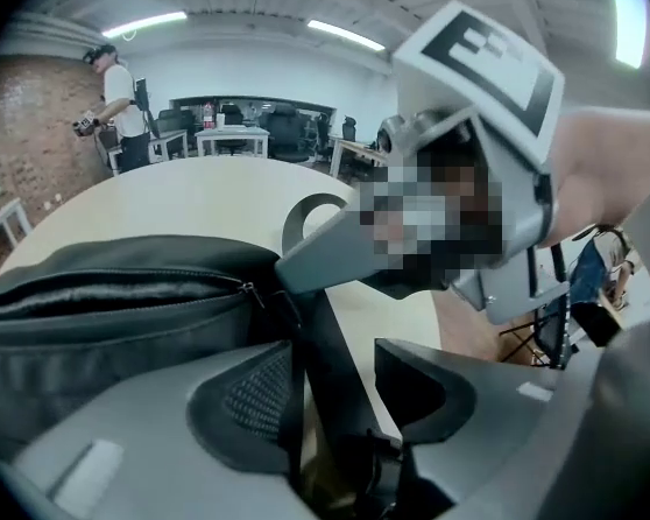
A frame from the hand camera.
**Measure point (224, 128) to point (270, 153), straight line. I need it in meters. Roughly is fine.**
about 0.7 m

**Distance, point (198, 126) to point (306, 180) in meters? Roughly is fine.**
about 4.2 m

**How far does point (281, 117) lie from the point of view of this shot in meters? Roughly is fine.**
about 2.1 m

